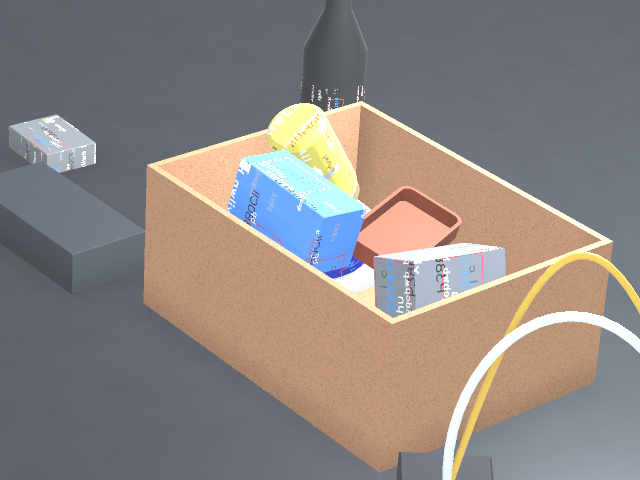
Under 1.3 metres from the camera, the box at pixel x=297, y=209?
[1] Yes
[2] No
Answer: [2] No
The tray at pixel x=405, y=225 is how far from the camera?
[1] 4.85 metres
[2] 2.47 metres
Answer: [2] 2.47 metres
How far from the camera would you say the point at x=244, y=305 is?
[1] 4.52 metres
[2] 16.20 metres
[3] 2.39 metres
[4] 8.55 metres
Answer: [3] 2.39 metres
